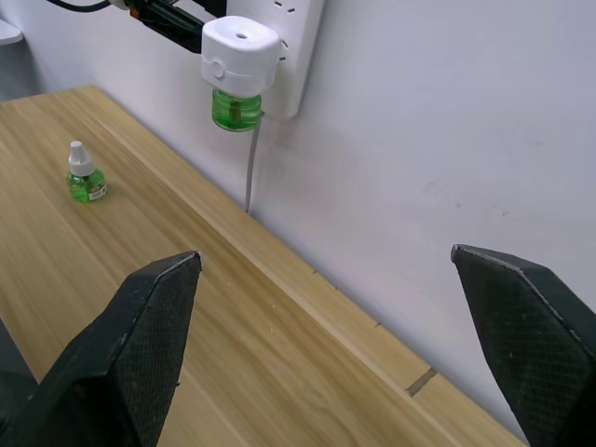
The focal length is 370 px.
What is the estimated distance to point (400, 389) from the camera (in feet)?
1.150

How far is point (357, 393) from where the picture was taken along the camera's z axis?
339 millimetres

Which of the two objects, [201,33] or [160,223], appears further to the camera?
[160,223]

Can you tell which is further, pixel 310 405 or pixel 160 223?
pixel 160 223

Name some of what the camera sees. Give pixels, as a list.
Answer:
- thin cable [250,168]

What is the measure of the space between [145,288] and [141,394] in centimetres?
2.0

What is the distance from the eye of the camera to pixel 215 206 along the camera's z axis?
1.642 feet

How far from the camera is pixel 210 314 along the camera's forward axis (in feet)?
1.265

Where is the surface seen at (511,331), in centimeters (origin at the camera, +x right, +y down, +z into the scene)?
(4.4, 2.3, 7.5)

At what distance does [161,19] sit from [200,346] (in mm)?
294

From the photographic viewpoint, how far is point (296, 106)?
352 millimetres

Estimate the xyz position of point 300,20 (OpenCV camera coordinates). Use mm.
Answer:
(2, -157, 280)

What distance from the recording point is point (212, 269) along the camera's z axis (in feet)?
1.407

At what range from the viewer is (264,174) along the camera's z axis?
1.630 ft

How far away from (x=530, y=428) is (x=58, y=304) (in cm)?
42.4

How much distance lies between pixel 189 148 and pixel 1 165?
25.9 centimetres

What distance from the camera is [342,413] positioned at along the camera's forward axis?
32.1 cm

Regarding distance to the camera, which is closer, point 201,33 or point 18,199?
point 201,33
